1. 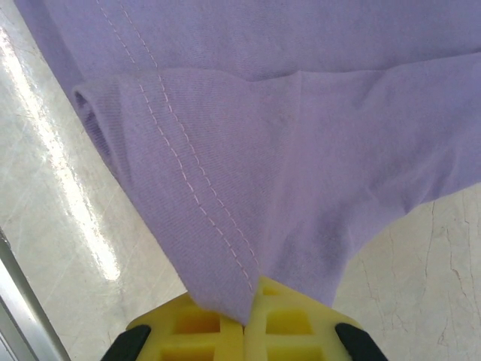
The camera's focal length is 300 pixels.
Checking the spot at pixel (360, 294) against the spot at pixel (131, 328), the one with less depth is the spot at pixel (131, 328).
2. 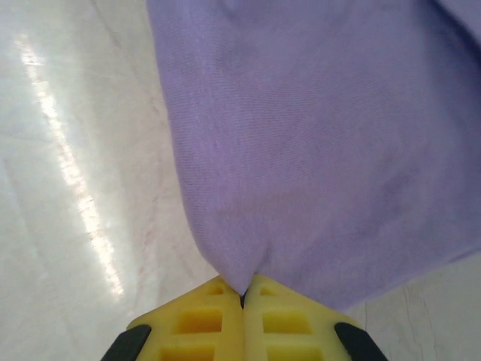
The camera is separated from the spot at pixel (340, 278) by 14 centimeters.
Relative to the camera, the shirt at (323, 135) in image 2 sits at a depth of 14 centimeters.
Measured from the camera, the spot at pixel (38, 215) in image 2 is 14 centimeters away.
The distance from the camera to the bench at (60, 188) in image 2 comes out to 14 centimeters.
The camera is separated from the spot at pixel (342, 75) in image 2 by 14 centimeters.
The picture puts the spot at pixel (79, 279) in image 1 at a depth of 15 centimeters.
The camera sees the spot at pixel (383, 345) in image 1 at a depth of 20 centimeters.
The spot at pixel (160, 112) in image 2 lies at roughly 14 centimeters from the camera.
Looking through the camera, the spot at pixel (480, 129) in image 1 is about 18 centimeters away.
